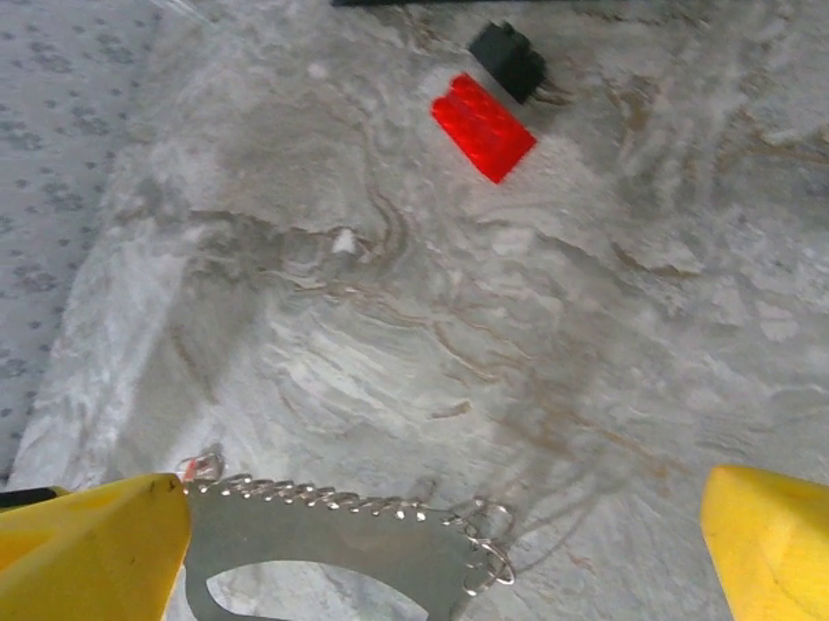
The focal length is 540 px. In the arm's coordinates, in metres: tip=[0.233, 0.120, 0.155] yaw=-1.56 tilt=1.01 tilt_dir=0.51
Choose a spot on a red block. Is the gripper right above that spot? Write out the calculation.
Red block: pixel (482, 127)
Where the gripper would land: (675, 501)
Offset right in the image ≈ -0.059 m
Offset up in the image ≈ 0.187 m
Image right, in the arm's axes = (cos(yaw), sin(yaw)) = (cos(-1.56), sin(-1.56)) = (0.011, -1.000)
Image up, in the arm's axes = (-sin(yaw), cos(yaw)) = (1.000, 0.011)
Move = offset right * image right + offset up * image up = -0.059 * (0.011, -1.000) + 0.187 * (1.000, 0.011) = (0.186, 0.061) m
Target = tip + move = (0.233, 0.120) + (0.186, 0.061) = (0.419, 0.181) m
Distance to move = sqrt(0.186^2 + 0.061^2) = 0.196 m
Lined up (within 0.02 m)? 0.196 >= 0.02, so no
